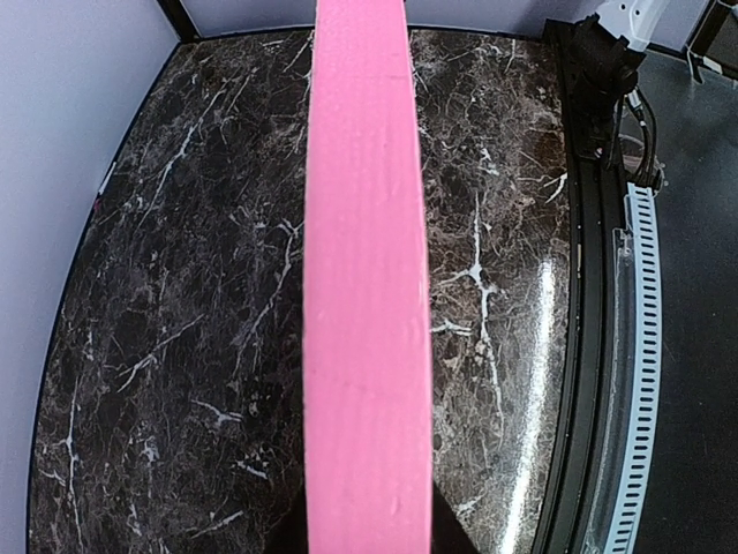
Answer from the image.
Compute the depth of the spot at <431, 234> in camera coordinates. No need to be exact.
45 cm
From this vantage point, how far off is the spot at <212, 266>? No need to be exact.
48 cm
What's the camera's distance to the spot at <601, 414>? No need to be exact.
35 cm
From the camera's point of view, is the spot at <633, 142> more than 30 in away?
No
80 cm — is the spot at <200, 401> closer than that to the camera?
Yes
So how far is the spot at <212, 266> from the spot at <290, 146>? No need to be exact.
19 cm
